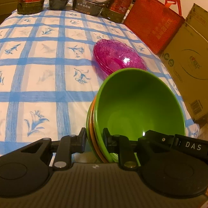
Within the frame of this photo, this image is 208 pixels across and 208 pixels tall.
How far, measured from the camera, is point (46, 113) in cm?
22.8

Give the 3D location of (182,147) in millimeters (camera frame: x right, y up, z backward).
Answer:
(100, -55, -119)

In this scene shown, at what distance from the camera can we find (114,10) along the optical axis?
22.05 inches

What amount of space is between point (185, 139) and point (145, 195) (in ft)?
0.372

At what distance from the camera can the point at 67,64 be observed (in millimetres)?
311

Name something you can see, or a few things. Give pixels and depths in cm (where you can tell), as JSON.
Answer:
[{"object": "red bag", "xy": [154, 24], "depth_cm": 50.0}, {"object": "cardboard box", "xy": [197, 64]}, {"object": "blue checked tablecloth", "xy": [34, 80], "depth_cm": 25.1}]

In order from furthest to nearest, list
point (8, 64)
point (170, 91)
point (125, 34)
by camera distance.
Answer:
point (125, 34) > point (8, 64) > point (170, 91)

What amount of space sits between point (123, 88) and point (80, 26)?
445 mm

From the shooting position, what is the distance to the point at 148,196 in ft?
0.123

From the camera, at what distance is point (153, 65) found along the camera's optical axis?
499 millimetres

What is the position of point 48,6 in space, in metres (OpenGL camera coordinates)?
(-0.331, 0.610, -0.491)

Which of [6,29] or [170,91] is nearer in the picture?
[170,91]

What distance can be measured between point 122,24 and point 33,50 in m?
0.614

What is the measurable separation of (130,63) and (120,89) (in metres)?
0.256

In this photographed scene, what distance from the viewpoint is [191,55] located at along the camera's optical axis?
39.6cm

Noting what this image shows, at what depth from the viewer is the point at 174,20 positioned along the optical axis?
1.321 feet

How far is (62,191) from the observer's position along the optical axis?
40 millimetres
